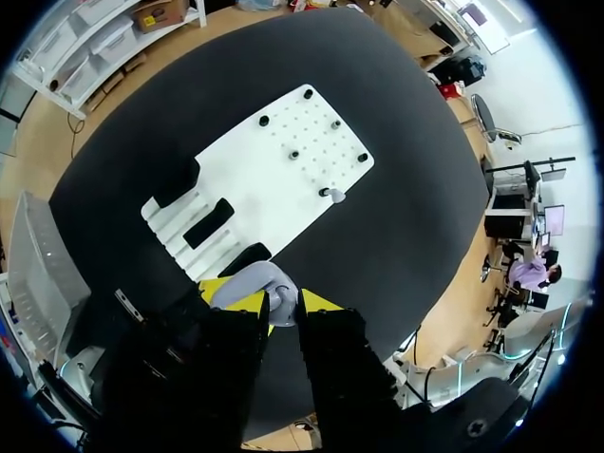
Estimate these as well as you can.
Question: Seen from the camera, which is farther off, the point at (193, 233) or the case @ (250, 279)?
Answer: The point at (193, 233).

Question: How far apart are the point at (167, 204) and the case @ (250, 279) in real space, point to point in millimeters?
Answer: 157 millimeters.

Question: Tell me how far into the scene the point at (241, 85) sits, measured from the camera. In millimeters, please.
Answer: 224 millimeters.

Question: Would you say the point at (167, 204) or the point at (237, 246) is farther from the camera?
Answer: The point at (237, 246).

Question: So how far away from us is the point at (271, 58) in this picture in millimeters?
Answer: 231 millimeters.

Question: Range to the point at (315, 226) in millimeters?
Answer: 260 millimeters.

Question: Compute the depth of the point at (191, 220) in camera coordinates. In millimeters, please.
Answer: 213 millimeters.

